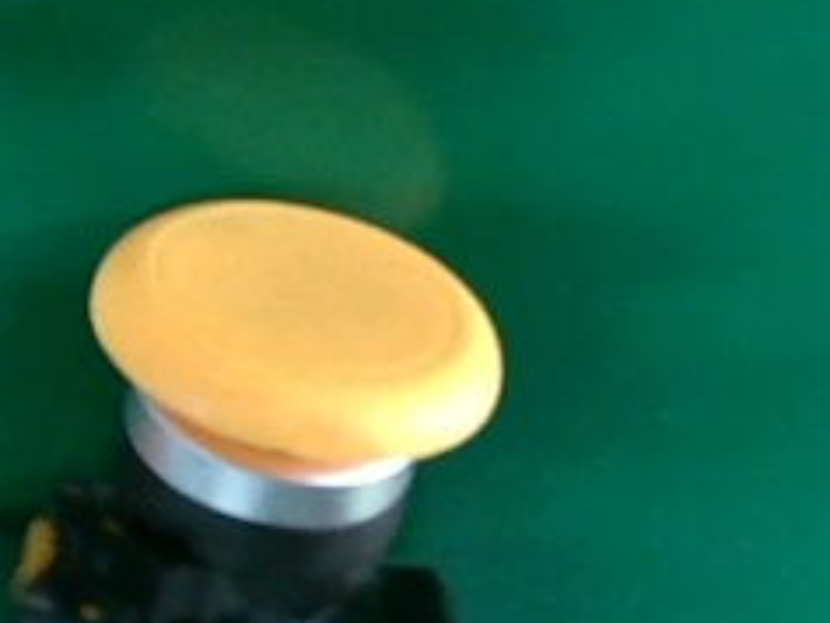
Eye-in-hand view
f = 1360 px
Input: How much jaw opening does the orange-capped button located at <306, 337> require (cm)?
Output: 3.9 cm.
